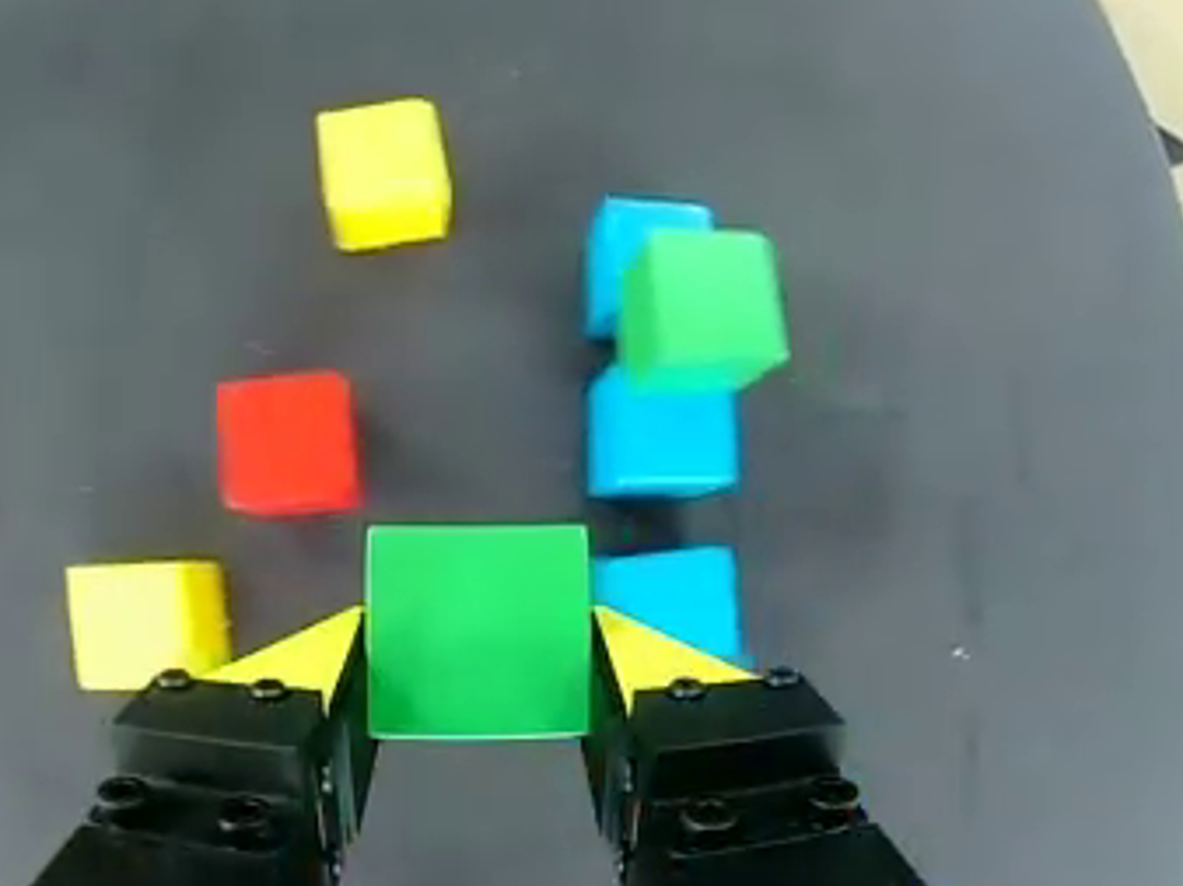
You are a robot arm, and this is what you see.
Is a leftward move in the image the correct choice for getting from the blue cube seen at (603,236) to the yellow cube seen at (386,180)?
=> Yes.
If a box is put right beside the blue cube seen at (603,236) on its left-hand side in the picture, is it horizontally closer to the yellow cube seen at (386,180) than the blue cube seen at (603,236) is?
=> Yes.
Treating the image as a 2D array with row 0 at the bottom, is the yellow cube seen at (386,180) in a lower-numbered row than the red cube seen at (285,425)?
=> No.
